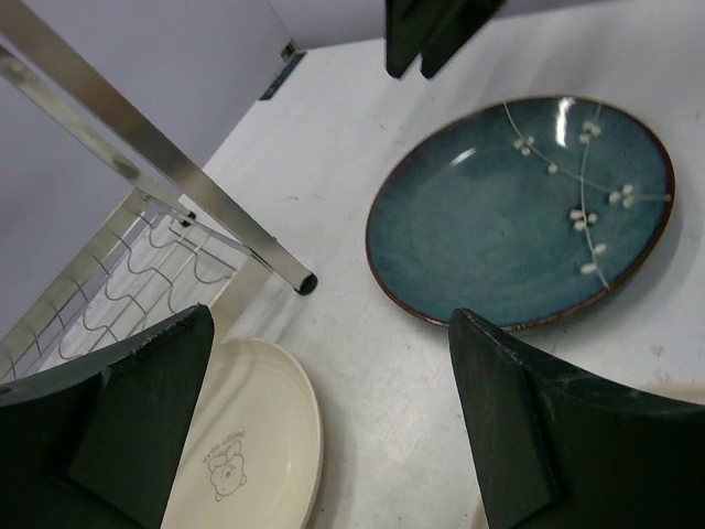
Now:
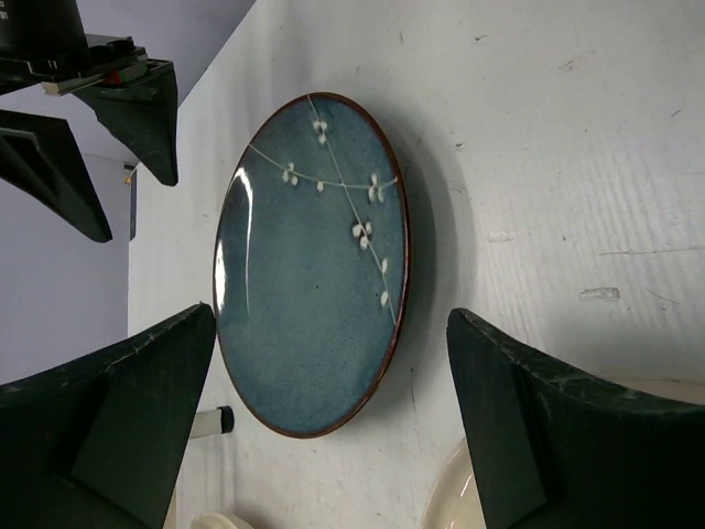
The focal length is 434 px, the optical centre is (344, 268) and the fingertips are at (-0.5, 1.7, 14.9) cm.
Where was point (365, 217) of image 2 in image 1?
[592, 209]
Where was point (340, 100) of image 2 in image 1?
[637, 123]
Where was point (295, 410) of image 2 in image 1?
[433, 304]
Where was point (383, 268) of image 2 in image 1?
[596, 249]
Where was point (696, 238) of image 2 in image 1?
out of view
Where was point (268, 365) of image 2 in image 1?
[408, 262]
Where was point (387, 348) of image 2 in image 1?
[583, 300]
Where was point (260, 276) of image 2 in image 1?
[437, 197]
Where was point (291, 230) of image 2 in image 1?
[496, 183]
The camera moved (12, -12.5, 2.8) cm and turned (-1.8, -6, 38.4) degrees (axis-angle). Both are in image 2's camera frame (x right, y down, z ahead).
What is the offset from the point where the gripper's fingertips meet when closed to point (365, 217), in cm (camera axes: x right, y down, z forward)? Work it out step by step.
Same point in image 1: (592, 209)
Lens distortion: small
Without the rotation = (592, 209) rotated by (1.8, 6, -38.4) degrees = (552, 25)
Parallax in y = 25 - 217 = -192 px
Pixels from centre = 25 - 268 = -243 px
Depth = (focal length · move down - pixels from centre · move ahead) / parallax = (434 · (-12.5) - (-243) · 2.8) / (-192) = (-5425 - (-680.4)) / (-192) = -4744.6 / (-192) = 24.7 cm
Right of the camera = (x - centre x) · depth / focal length = (365 - 344) · 24.7 / 434 = 1.2 cm
Down from the camera = (y - centre y) · depth / focal length = (217 - 268) · 24.7 / 434 = -2.9 cm
Offset = (right, down, depth) - fingertips = (1.2, -2.9, 24.7) - (-0.5, 1.7, 14.9) = (1.7, -4.6, 9.8) cm
Is that point where the fingertips would close? no
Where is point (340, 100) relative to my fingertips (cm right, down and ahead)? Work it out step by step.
Same point in image 1: (637, 123)
Lens distortion: small
Without the rotation = (637, 123) rotated by (1.8, 6, -38.4) degrees = (534, -81)
Parallax in x = 534 - 340 = 194 px
Pixels from centre = 534 - 344 = 190 px
Depth = (focal length · move right - pixels from centre · move ahead) / parallax = (434 · 12 - 190 · 2.8) / 194 = (5208 - 532) / 194 = 4676 / 194 = 24.1 cm
Right of the camera = (x - centre x) · depth / focal length = (340 - 344) · 24.1 / 434 = -0.2 cm
Down from the camera = (y - centre y) · depth / focal length = (100 - 268) · 24.1 / 434 = -9.3 cm
Offset = (right, down, depth) - fingertips = (-0.2, -9.3, 24.1) - (-0.5, 1.7, 14.9) = (0.3, -11.0, 9.2) cm
Is that point where the fingertips would close? no
